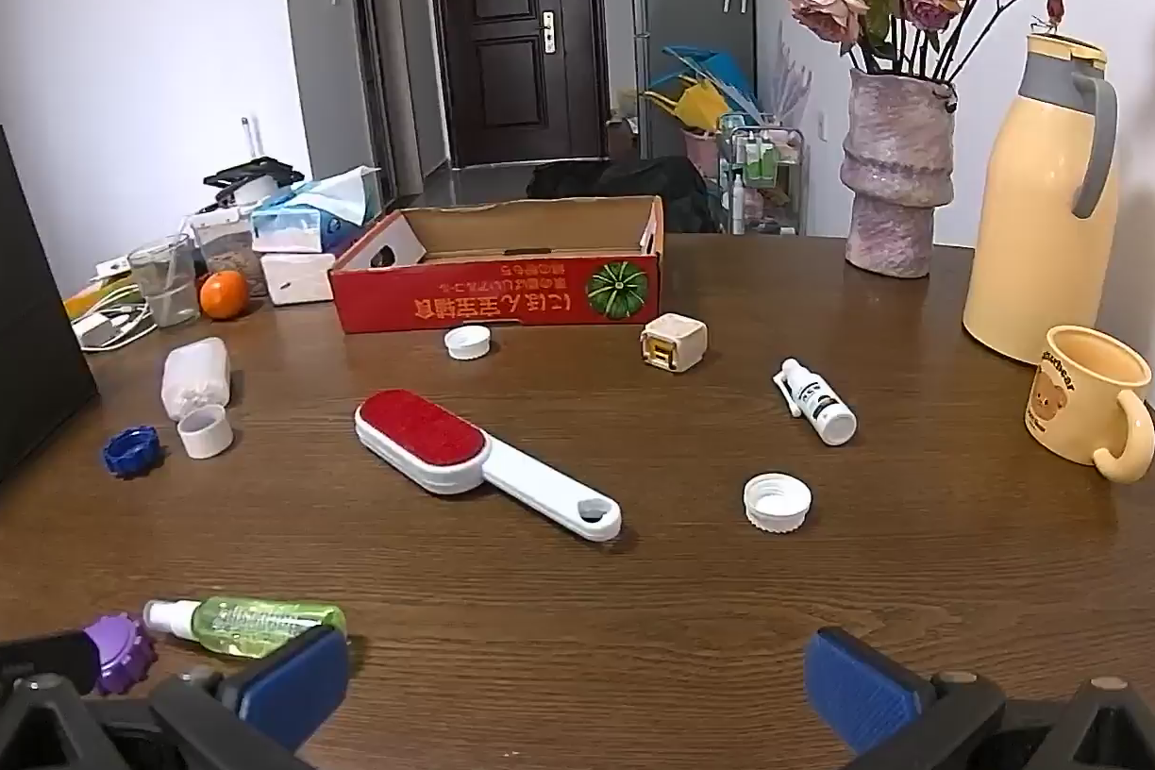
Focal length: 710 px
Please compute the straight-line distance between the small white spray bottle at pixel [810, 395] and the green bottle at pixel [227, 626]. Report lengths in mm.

About 414mm.

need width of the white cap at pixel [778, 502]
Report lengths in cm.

About 4.1cm, judging by the image.

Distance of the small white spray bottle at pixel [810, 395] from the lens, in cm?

I'd estimate 49.5cm.

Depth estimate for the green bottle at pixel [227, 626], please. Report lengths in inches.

13.2in.

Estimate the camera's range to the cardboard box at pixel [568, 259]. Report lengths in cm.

The depth is 62.5cm.

